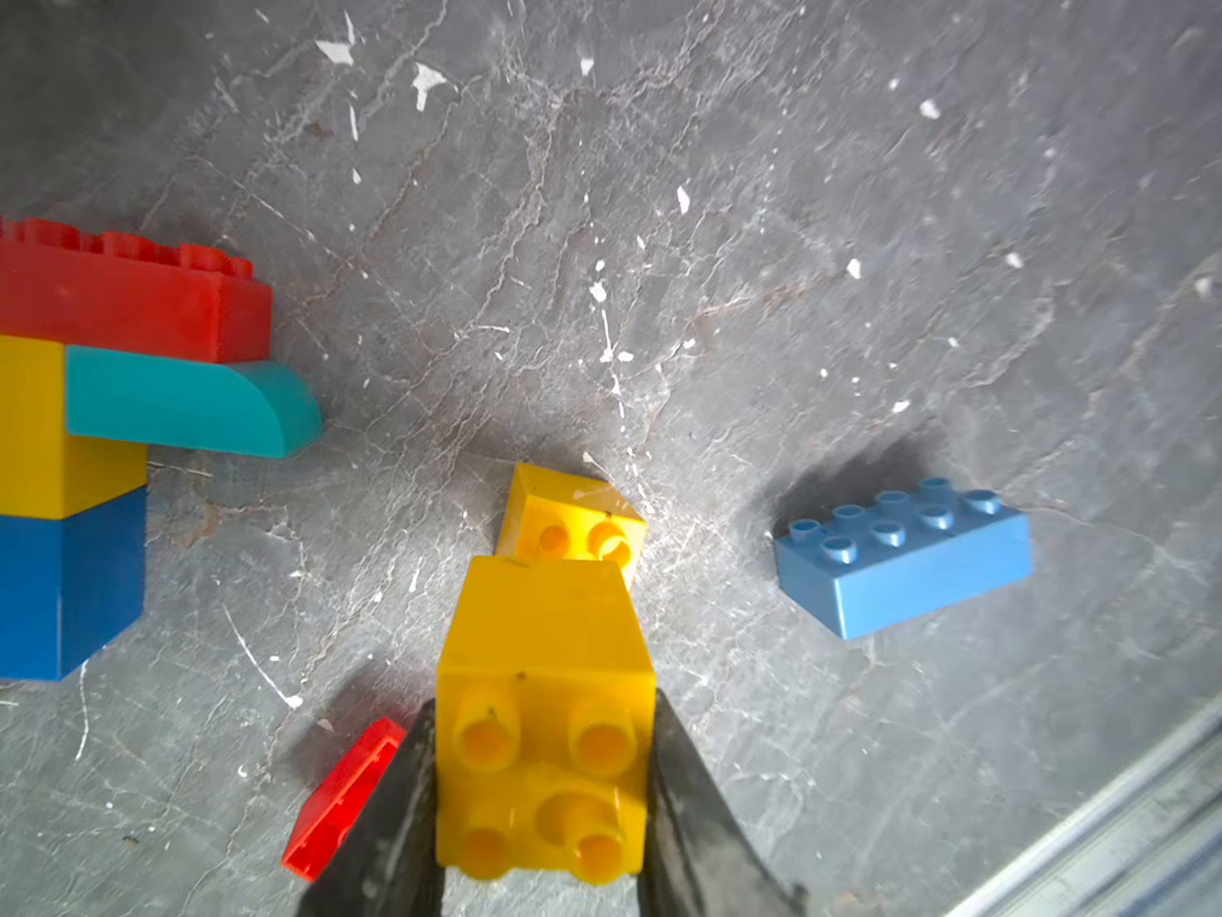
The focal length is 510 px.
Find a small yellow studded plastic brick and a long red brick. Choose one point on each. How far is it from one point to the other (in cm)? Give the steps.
Small yellow studded plastic brick: pixel (545, 761), depth ≈ 7.1 cm
Long red brick: pixel (80, 293), depth ≈ 11.3 cm
Gap across the image ≈ 12.5 cm
Depth gap = 11.3 − 7.1 = 4.2 cm
Straight-line distance = √(gap across the image² + depth gap²) = √(12.5² + 4.2²) = 13.2 cm
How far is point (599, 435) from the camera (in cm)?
16.6
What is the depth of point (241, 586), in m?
0.159
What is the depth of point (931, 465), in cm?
18.3
